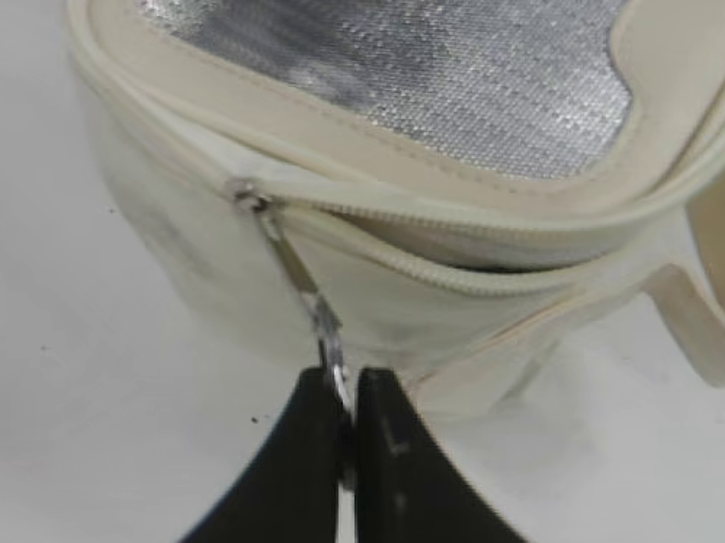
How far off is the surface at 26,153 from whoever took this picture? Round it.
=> 33 centimetres
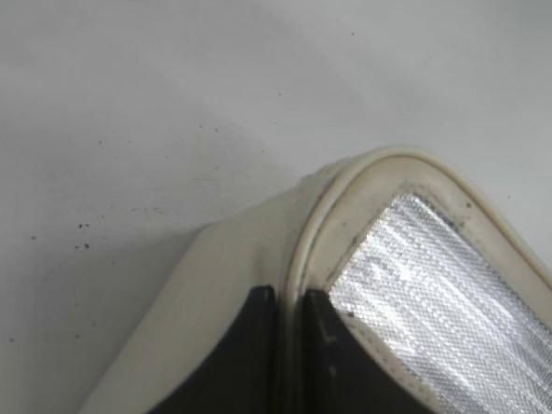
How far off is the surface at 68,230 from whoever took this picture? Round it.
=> 24 centimetres
